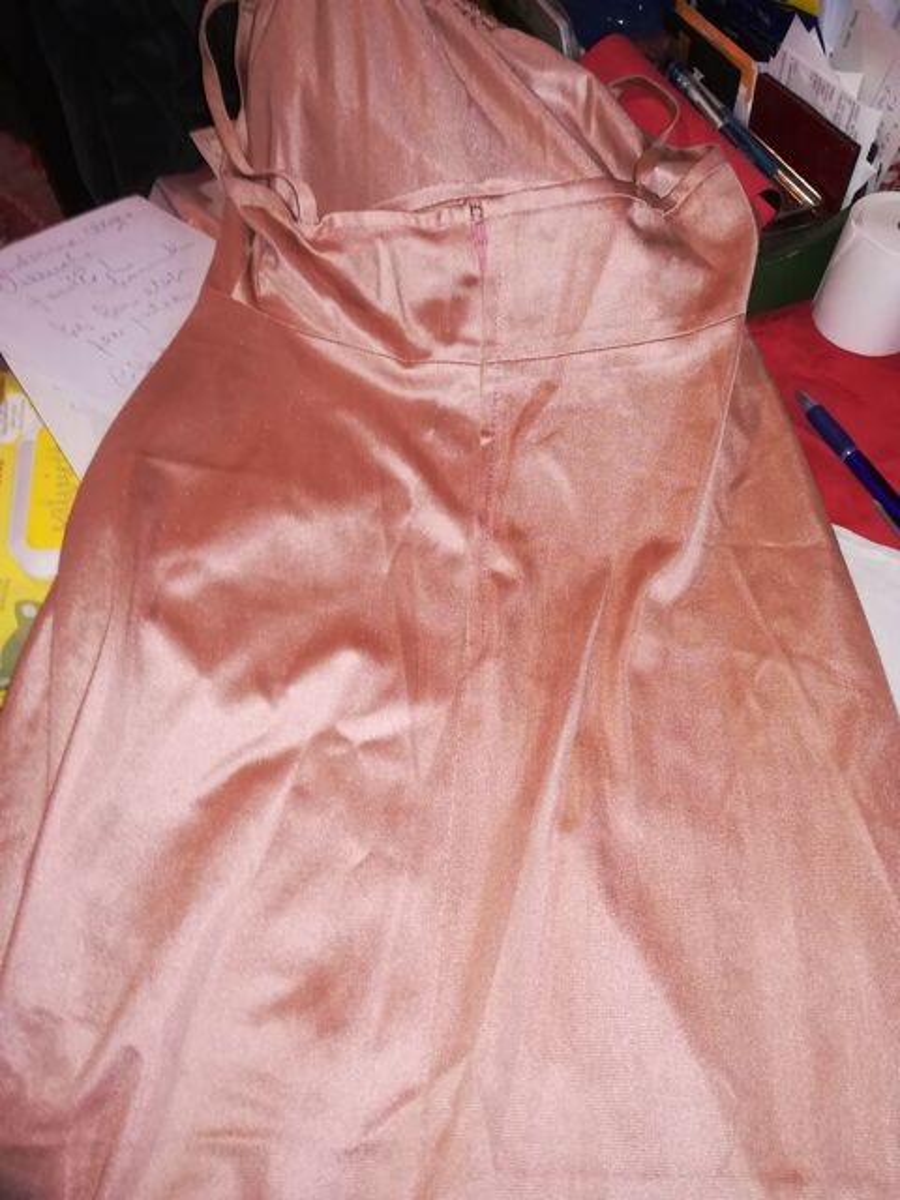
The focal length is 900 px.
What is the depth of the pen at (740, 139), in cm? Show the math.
Edges: (676, 61), (809, 210)
True size across the line of sight: about 12.8 cm
Size in the image = sqrt((809 - 676)^2 + (210 - 61)^2) = 200 px
Depth = focal length * true size / size in the image = 900 * 12.8 / 200 = 57.6 cm
